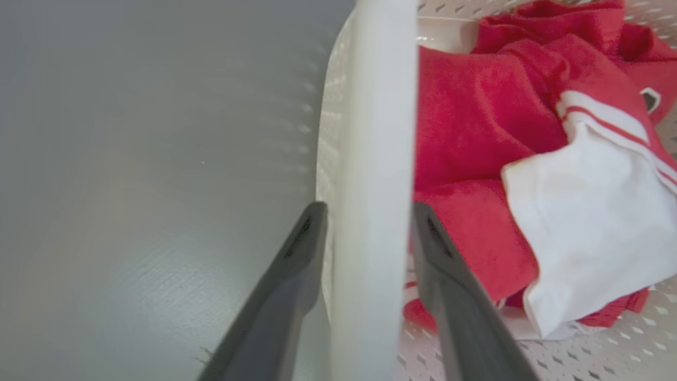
Who's farther from the camera here, pixel (148, 375) or pixel (93, 231)?
=> pixel (148, 375)
Find the real distance, not the image one, between pixel (568, 235) and pixel (156, 26). Report lengths in inches.
=> approx. 8.1 inches
What's the camera depth reading for pixel (665, 288) in inches?
=> approx. 7.4 inches
From where this photo was taken, how far away is pixel (17, 144) in inches?
=> approx. 5.7 inches
Kindly provide the distance between pixel (148, 375) and pixel (663, 82). Report lengths in inches.
=> approx. 13.0 inches
Distance of pixel (663, 82) from the lens in inches?
=> approx. 6.3 inches
